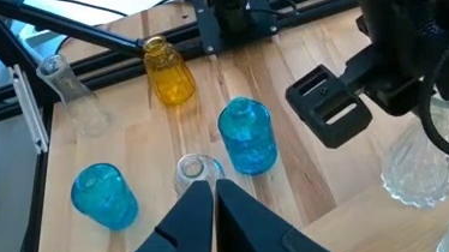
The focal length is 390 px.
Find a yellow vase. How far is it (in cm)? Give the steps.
Location: (171, 77)
Opposite edges: (151, 39), (182, 102)
Size in the image = sqrt((182 - 151)^2 + (102 - 39)^2) = 70 px
True size: about 11.2 cm
Depth = focal length * true size / size in the image = 390 * 11.2 / 70 = 62.4 cm
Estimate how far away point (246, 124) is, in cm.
45.9
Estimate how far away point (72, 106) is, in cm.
62.3
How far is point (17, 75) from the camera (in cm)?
65.4
